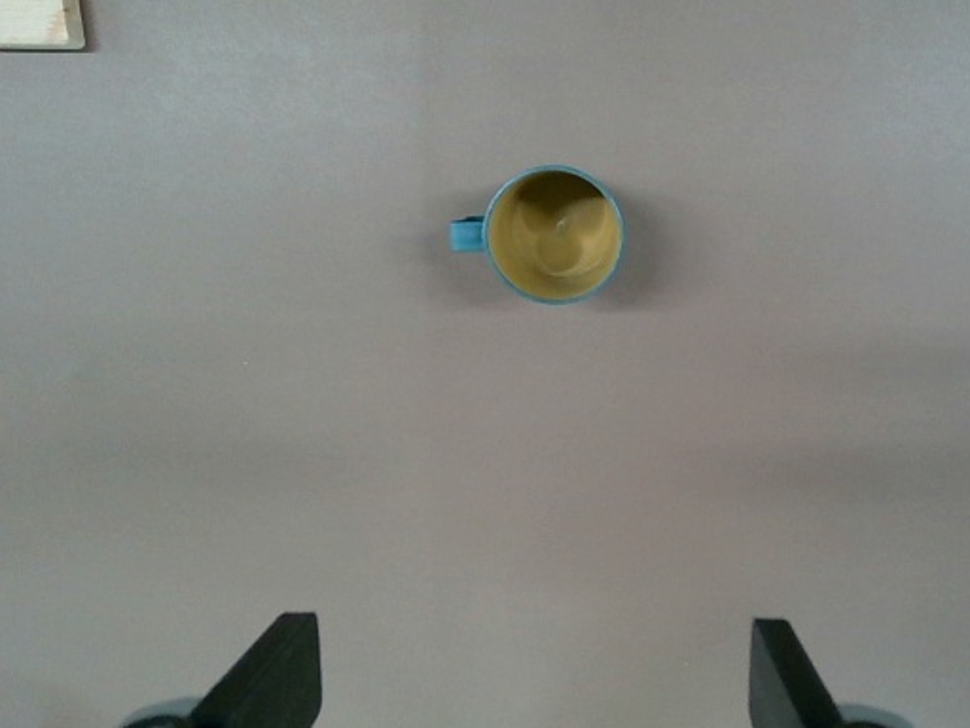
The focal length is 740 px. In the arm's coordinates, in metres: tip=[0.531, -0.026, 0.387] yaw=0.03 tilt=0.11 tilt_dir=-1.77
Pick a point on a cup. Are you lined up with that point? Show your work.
Cup: at (550, 232)
Spot straight below the gripper: (583, 328)
Error right in the image ≈ -0.022 m
Error up in the image ≈ 0.071 m
Image right, in the arm's axes = (cos(yaw), sin(yaw)) = (cos(0.03), sin(0.03)) = (1.000, 0.030)
Image up, in the arm's axes = (-sin(yaw), cos(yaw)) = (-0.030, 1.000)
Move = error right · image right + error up · image up = -0.022 · (1.000, 0.030) + 0.071 · (-0.030, 1.000) = (-0.024, 0.070) m
New position = tip + move = (0.531, -0.026) + (-0.024, 0.070) = (0.507, 0.044) m
Distance to move = √((-0.024)² + 0.070²) = 0.074 m
Lined up (within 0.02 m)? 0.074 ≥ 0.02, so no
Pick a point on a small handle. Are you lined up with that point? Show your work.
Small handle: at (465, 232)
Spot straight below the gripper: (583, 328)
Error right in the image ≈ -0.078 m
Error up in the image ≈ 0.073 m
Image right, in the arm's axes = (cos(yaw), sin(yaw)) = (cos(0.03), sin(0.03)) = (1.000, 0.030)
Image up, in the arm's axes = (-sin(yaw), cos(yaw)) = (-0.030, 1.000)
Move = error right · image right + error up · image up = -0.078 · (1.000, 0.030) + 0.073 · (-0.030, 1.000) = (-0.080, 0.071) m
New position = tip + move = (0.531, -0.026) + (-0.080, 0.071) = (0.451, 0.045) m
Distance to move = √((-0.080)² + 0.071²) = 0.107 m
Lined up (within 0.02 m)? 0.107 ≥ 0.02, so no
